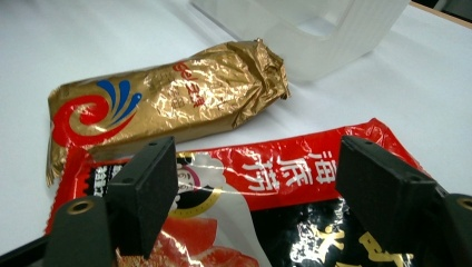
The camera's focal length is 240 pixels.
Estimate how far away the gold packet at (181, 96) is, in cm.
17.1
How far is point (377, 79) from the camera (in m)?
0.241
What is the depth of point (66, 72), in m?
0.223
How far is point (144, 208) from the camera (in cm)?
6.6
